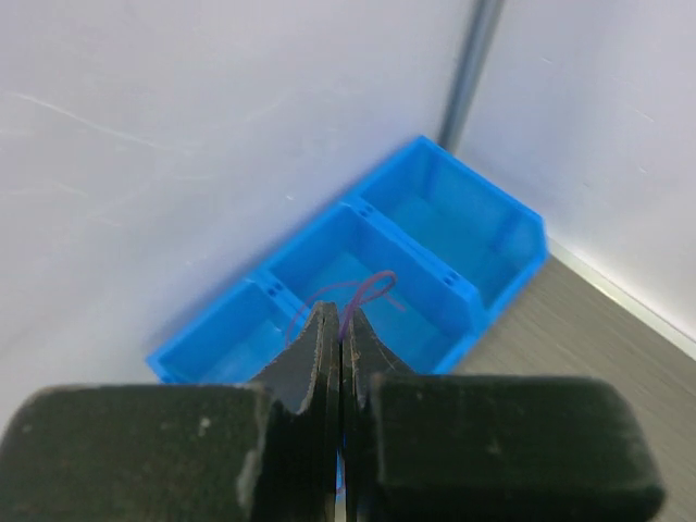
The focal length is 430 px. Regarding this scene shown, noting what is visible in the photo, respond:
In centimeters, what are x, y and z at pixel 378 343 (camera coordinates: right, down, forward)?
(0.7, 1.9, 10.4)

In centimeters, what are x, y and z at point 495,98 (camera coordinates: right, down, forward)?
(20.0, -22.6, 58.1)

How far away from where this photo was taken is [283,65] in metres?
0.35

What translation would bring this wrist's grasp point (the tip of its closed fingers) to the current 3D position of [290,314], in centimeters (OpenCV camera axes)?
(-6.0, 3.8, 32.0)

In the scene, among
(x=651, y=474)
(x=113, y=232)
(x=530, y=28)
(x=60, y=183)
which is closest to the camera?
(x=651, y=474)

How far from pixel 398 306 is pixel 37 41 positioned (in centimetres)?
47.4

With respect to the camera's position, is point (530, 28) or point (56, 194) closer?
point (56, 194)

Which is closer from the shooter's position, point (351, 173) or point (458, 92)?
point (351, 173)

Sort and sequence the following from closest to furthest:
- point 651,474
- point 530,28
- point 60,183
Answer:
point 651,474, point 60,183, point 530,28

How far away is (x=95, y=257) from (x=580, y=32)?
523mm

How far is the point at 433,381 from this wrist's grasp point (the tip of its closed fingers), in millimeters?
115

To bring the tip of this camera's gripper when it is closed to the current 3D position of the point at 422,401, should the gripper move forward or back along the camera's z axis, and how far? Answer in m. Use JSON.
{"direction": "back", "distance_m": 0.116}

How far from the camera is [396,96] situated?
0.51m

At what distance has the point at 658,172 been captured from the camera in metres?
0.48

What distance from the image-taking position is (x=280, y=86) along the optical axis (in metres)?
0.36

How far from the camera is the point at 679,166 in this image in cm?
46.0

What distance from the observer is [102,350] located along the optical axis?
41.9cm

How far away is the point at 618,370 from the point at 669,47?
1.257 feet

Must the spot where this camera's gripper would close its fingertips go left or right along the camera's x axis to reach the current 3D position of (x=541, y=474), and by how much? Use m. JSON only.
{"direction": "right", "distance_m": 0.017}

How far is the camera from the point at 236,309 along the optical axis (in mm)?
498

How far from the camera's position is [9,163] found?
0.25m

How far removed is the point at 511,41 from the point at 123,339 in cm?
55.6

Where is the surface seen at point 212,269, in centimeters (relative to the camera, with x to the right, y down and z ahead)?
(-14.9, 0.6, 46.7)

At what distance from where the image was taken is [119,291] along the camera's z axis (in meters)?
0.38

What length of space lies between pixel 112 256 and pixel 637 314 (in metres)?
0.66

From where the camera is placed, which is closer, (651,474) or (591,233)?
(651,474)

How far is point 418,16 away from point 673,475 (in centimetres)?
59.6
